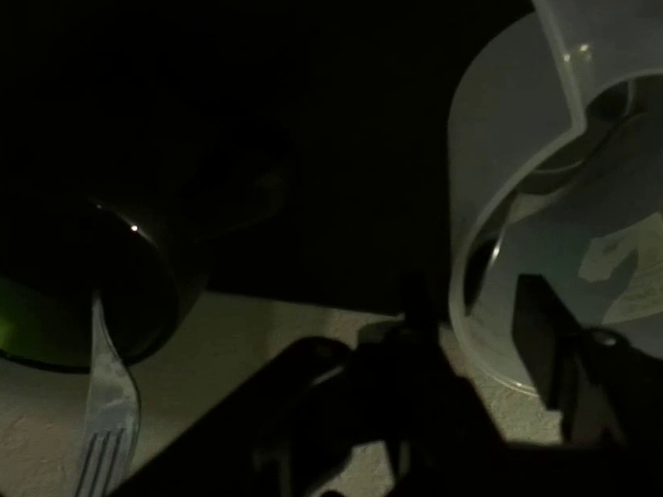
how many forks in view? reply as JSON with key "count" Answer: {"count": 1}
What depth does the camera see the spot seen at x=487, y=122 at, in millimetres? Answer: 195
Depth estimate for the fork seen at x=108, y=408, please. (in millimetres) Answer: 217
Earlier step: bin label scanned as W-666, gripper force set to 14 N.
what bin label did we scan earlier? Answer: W-666
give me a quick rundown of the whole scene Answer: It's a very dim view of a pale, textured surface with a large black area behind it. A metal fork is at the left by a dark, rounded object with a green patch, and a translucent plastic container is at the right. Dark gripper parts cover much of the bottom.
Distance, pixel x=43, y=6 to pixel x=597, y=296, in millimetres? Answer: 263
Please give distance of the spot seen at x=487, y=122 from the fork seen at x=108, y=408. (in millimetres) Answer: 168
